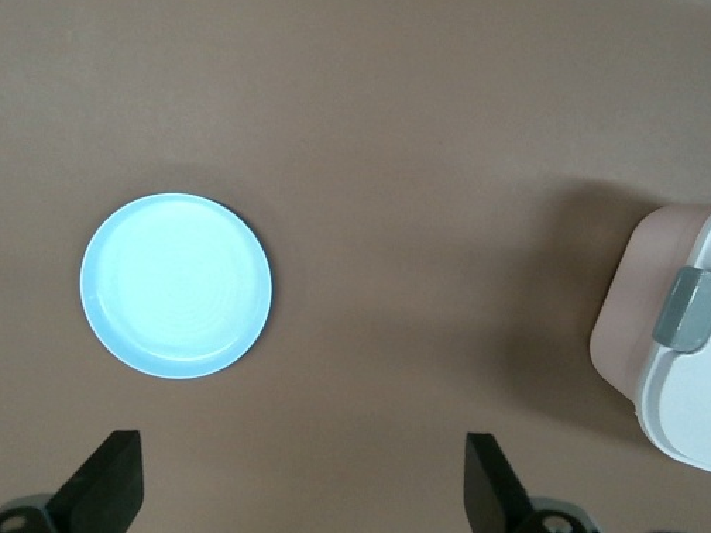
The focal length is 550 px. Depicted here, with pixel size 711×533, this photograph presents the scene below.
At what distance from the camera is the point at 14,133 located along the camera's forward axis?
1.672ft

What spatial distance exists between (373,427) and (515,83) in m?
0.383

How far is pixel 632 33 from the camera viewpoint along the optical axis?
21.33 inches

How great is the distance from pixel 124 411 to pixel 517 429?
420 millimetres

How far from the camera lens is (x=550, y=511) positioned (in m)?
0.112

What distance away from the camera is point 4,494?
1.867 feet

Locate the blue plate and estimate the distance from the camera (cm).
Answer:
(174,285), 54.3 cm

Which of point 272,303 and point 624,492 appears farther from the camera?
point 624,492

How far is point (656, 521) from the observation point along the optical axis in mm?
637

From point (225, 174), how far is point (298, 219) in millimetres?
85

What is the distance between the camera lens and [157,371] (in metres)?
0.545

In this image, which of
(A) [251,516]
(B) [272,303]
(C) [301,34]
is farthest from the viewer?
(A) [251,516]

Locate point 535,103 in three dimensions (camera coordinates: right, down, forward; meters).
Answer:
(0.179, -0.162, 0.546)

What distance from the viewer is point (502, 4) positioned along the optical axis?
1.730 ft

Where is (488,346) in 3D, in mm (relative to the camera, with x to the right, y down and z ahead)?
(141, 84, 585)

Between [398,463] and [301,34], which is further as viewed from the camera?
[398,463]

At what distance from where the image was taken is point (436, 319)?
0.575m

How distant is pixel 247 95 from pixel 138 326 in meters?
0.255
